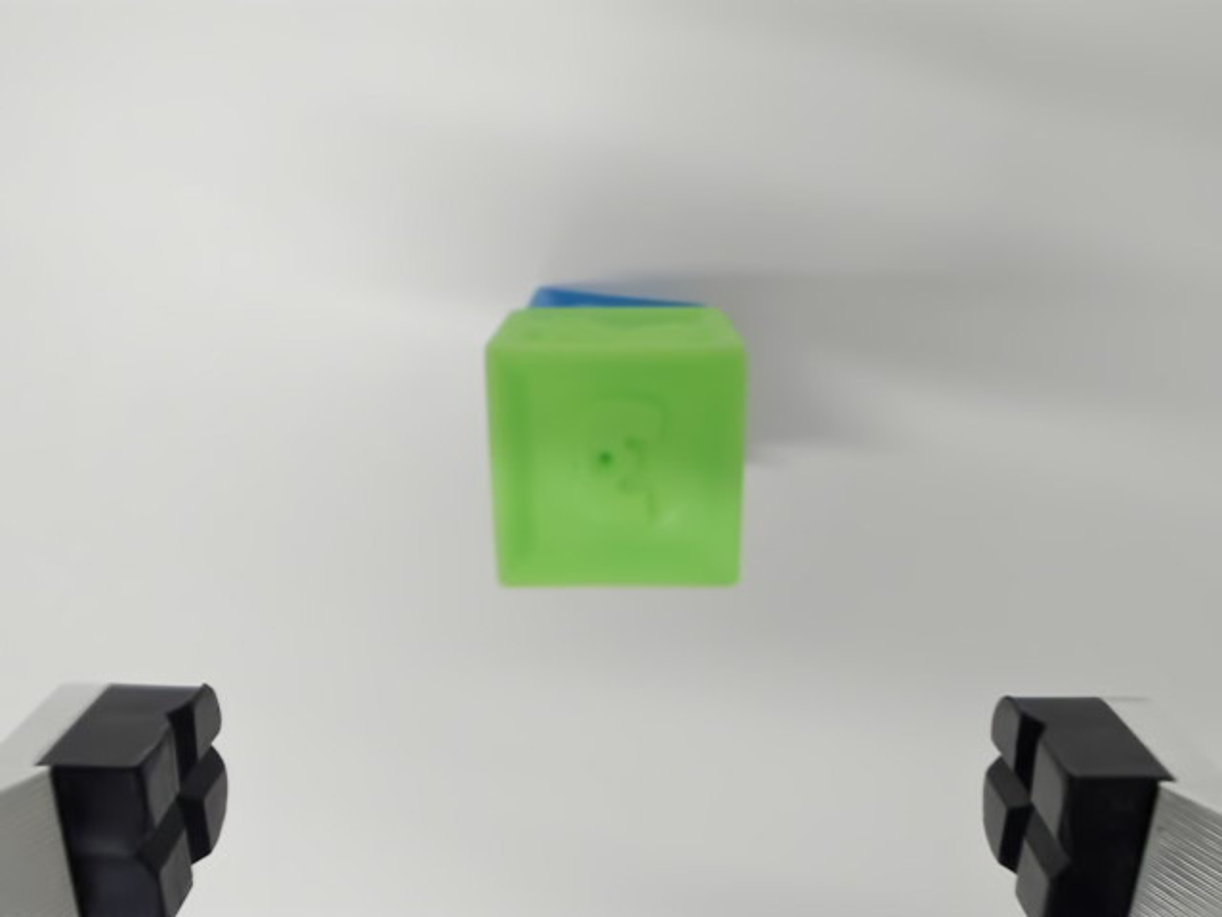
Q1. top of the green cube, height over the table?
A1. 10.5 cm

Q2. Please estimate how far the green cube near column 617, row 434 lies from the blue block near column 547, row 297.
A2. 9.8 cm

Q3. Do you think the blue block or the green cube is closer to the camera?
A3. The green cube

